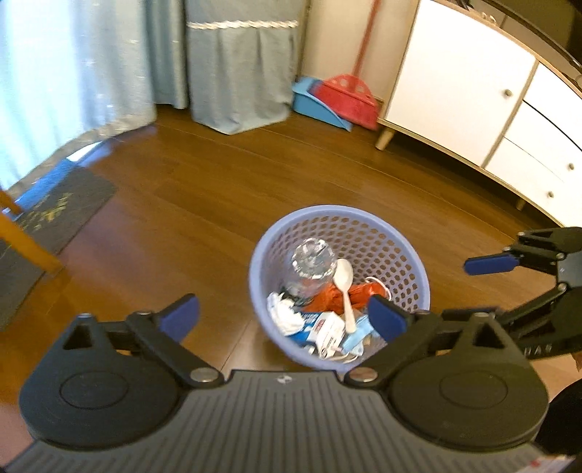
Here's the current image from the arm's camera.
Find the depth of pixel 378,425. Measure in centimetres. Approx. 4.2 centimetres.
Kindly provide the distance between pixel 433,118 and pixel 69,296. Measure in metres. Approx. 1.050 metres.
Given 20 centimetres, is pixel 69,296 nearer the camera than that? No.
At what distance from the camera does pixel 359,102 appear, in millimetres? Approx. 879 millimetres.
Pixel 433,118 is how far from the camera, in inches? Approx. 26.1 inches.
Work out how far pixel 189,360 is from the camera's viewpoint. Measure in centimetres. Approx. 6.5 centimetres.
